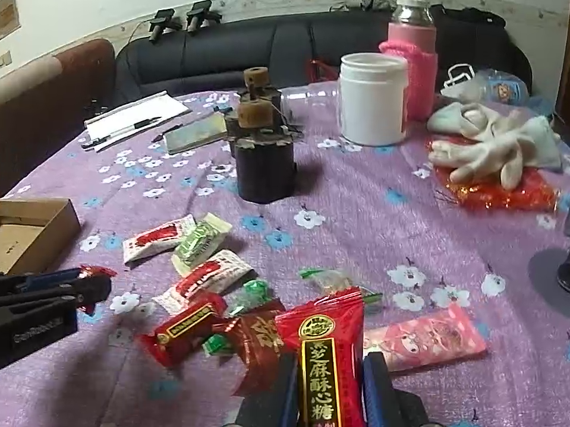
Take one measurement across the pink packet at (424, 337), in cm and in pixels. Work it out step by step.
True span ≈ 3.0 cm
Endpoints: (420, 317), (430, 366)
Apparent span = √((430 − 420)² + (366 − 317)²) = 50 px
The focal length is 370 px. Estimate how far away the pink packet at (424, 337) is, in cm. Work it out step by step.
Distance from the camera = focal length × true span / apparent span = 370 × 3.0 / 50 = 22.2 cm
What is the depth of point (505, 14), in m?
1.22
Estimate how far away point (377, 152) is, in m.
0.42
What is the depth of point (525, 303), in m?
0.24
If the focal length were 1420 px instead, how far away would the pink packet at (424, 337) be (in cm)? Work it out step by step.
Distance from the camera = focal length × true span / apparent span = 1420 × 3.0 / 50 = 85.2 cm
